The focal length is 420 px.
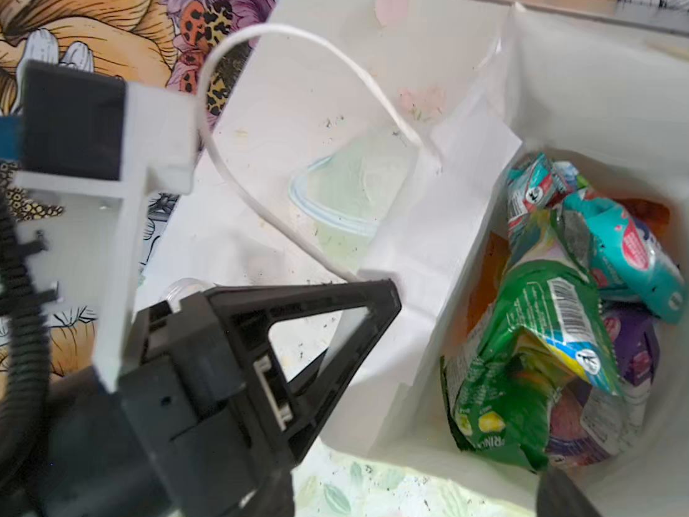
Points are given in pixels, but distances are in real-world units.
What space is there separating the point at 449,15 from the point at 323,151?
223 millimetres

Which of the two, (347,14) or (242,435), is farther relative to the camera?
(347,14)

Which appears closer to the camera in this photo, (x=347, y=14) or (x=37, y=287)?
(x=37, y=287)

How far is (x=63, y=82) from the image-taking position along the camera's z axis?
13.7cm

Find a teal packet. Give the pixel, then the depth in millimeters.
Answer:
[625,252], 210 millimeters

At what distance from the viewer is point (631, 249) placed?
8.25 inches

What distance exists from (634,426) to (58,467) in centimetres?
29.3

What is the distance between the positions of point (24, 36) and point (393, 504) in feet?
1.931

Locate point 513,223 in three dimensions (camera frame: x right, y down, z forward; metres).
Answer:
(0.114, -0.021, 0.266)

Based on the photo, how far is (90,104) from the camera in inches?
5.46

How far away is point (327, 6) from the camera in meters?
0.597

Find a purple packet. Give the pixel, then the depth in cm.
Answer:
(638, 357), 23.3 cm

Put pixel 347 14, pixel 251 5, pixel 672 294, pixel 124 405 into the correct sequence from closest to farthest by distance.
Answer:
1. pixel 124 405
2. pixel 672 294
3. pixel 347 14
4. pixel 251 5

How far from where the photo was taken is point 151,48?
0.598 meters

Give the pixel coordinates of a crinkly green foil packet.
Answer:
[529, 350]

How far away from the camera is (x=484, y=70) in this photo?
0.597 ft

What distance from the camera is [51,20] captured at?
51.2 centimetres

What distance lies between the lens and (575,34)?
0.167 meters

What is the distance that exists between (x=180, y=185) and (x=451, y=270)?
12.6cm

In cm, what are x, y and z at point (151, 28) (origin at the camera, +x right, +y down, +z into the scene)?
(-24.0, -27.7, 58.8)

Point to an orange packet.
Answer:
(482, 285)
